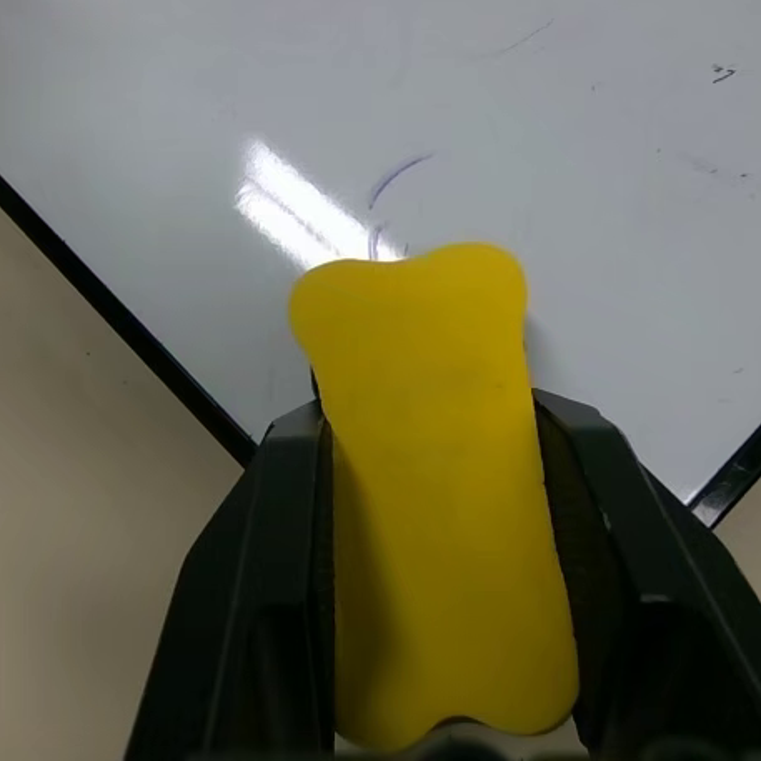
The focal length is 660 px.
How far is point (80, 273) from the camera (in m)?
0.13
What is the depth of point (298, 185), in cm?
12.7
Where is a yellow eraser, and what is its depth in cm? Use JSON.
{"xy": [450, 595], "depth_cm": 7.9}
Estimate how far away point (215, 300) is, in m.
0.12
